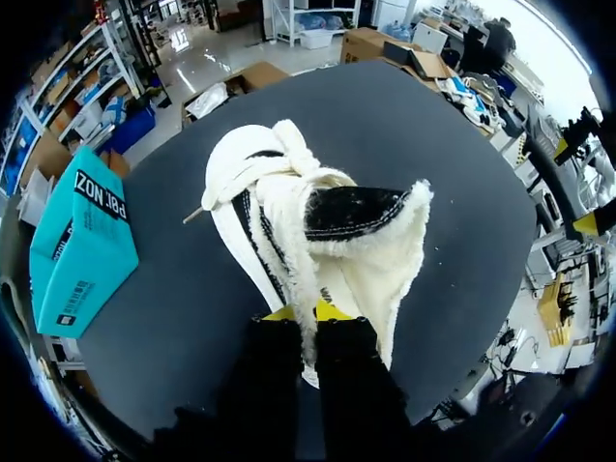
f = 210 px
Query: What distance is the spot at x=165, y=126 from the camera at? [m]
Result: 1.395
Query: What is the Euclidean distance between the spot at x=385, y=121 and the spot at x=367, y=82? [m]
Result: 0.162
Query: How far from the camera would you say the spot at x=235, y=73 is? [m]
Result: 1.065
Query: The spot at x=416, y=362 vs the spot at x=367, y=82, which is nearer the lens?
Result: spot at x=416, y=362
